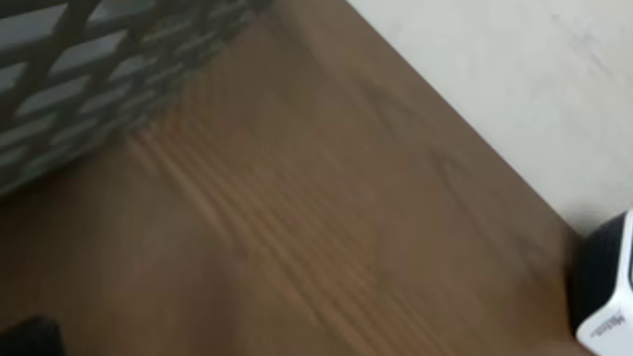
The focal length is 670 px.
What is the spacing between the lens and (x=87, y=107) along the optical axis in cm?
24.5

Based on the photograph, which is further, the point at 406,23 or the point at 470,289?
the point at 406,23

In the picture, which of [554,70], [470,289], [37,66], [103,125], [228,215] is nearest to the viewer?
[37,66]

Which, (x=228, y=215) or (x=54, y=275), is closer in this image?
(x=54, y=275)

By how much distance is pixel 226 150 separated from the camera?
1.441ft

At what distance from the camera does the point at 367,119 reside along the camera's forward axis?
0.56 metres

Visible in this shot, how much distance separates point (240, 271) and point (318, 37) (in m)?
0.27

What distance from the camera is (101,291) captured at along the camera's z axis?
33.5 cm

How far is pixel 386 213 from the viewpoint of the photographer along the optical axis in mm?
504

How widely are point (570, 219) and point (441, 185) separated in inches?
7.74

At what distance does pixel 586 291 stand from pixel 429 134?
19.9 centimetres

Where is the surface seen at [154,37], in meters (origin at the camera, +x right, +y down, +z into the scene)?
(-0.052, -0.046, 0.219)

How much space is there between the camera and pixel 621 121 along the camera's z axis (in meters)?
0.62

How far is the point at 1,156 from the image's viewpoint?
0.768 ft

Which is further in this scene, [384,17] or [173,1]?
[384,17]

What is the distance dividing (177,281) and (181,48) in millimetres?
152

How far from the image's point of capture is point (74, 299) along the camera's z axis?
325 mm

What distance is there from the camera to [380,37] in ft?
2.16

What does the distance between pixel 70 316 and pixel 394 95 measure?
14.66 inches

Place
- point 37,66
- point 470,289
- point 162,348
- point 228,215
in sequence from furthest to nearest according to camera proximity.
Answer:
point 470,289 → point 228,215 → point 162,348 → point 37,66

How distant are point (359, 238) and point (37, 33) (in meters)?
0.34

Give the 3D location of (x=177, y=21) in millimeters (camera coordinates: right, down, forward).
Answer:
(-45, -51, 218)

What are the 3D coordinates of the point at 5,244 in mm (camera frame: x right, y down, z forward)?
(-140, 29, 318)
